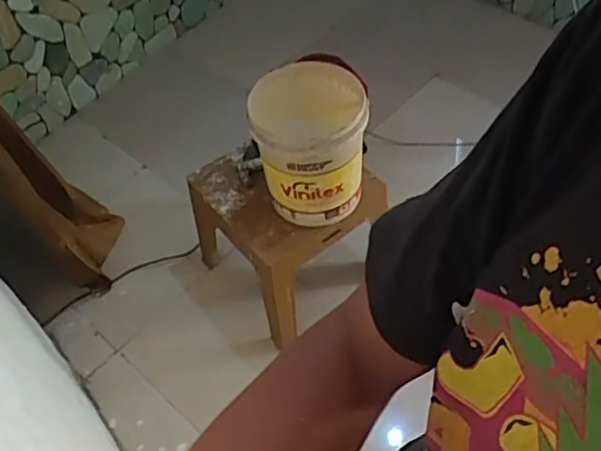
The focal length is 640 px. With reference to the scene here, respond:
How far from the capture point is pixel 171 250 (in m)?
2.299

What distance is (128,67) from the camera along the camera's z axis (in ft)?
9.126

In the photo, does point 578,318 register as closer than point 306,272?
Yes

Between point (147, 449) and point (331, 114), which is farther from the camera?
point (147, 449)

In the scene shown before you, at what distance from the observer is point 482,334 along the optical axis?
31.2 cm

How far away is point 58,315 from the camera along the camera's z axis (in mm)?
2056

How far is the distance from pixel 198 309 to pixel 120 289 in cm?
27.7

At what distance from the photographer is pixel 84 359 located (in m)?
2.073

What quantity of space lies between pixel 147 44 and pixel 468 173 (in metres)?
2.685

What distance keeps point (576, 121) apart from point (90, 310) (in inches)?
81.70

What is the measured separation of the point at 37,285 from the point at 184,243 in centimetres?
52.4

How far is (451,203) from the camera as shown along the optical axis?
1.097 feet

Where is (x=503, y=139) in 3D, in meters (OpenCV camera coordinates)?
(0.094, -0.040, 0.297)

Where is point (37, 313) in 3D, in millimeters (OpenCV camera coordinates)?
(-820, 275, 1995)

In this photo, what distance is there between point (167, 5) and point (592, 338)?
2.725 m

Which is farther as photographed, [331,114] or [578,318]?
[331,114]

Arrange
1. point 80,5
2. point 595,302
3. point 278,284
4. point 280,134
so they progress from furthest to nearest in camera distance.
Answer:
point 80,5, point 278,284, point 280,134, point 595,302

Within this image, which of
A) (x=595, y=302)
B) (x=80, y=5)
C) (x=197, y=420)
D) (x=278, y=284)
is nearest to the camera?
(x=595, y=302)

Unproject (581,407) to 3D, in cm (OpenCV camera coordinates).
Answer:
(11.1, 7.2, 25.3)

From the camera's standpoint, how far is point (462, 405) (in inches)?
13.65

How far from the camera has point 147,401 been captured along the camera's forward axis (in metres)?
2.058

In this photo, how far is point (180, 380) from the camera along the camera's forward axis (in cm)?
214.7

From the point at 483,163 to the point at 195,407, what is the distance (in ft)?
6.361
